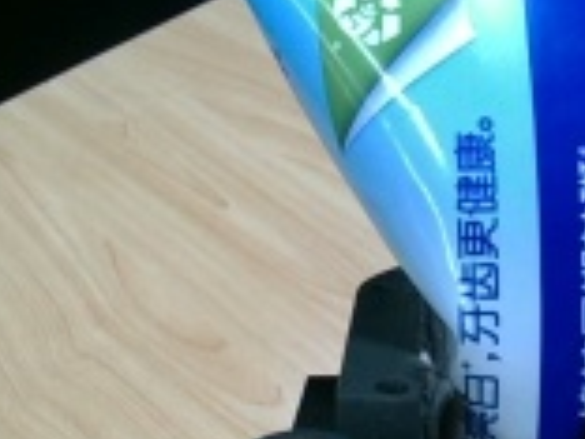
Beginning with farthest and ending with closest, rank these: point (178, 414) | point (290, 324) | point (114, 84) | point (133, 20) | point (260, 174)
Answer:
point (133, 20) > point (114, 84) > point (260, 174) > point (290, 324) > point (178, 414)

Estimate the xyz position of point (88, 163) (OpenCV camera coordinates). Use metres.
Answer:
(-0.110, -0.029, 0.480)

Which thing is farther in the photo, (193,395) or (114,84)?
(114,84)

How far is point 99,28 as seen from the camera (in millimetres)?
841

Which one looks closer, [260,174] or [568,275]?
[568,275]

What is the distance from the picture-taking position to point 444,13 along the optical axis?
0.246 feet

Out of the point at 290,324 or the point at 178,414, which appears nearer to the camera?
the point at 178,414

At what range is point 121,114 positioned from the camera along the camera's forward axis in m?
0.509

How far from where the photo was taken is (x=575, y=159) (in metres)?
0.074

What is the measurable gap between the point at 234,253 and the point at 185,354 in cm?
6.3

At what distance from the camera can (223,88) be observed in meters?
0.517

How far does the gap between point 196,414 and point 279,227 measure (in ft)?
0.376

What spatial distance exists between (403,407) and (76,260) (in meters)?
0.367

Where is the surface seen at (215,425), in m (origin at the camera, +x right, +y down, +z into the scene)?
(-0.031, 0.086, 0.340)

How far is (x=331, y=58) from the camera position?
79 mm

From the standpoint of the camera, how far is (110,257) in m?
0.423

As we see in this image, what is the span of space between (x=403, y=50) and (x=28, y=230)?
39.5cm

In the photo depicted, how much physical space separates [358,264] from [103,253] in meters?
0.127

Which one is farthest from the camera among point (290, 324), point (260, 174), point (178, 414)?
point (260, 174)

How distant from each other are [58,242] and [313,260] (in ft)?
0.429

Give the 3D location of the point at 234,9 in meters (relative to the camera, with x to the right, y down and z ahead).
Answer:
(-0.036, -0.141, 0.583)

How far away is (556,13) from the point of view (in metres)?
0.073

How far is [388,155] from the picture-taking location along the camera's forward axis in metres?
0.080
